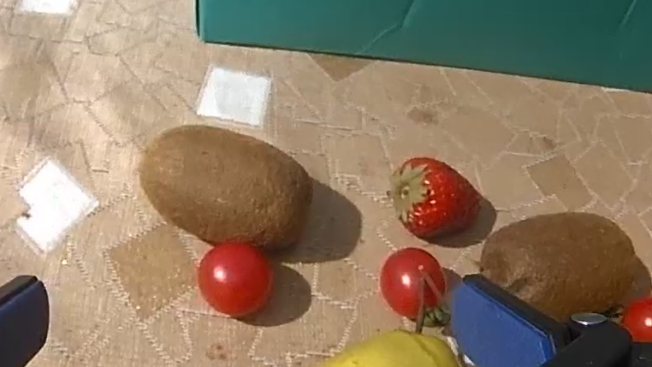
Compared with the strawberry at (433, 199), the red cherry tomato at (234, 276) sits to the left in the photo.
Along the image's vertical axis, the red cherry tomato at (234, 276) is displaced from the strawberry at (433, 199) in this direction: down.
